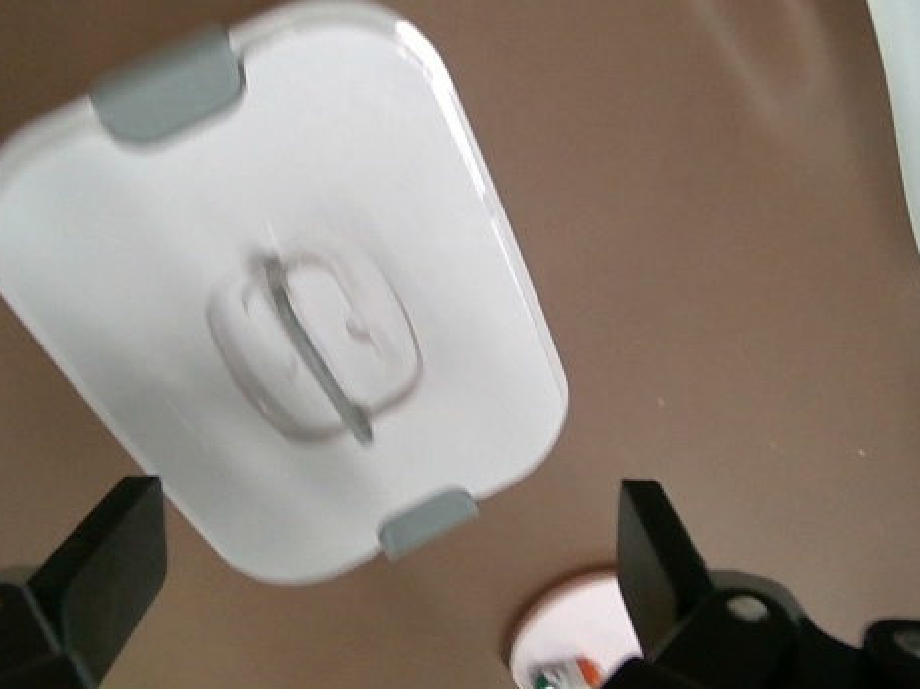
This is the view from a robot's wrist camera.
> Does the white lid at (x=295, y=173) appear on the left or right relative to the tool tip?
Left
> How far does the arm still need to advance before the fingertips are even with the white lid? No need to be exact.
About 8 in
> In the end effector's frame, what's the up/down move from the current aim to the white lid? No need to be exact.
Up: 3 in
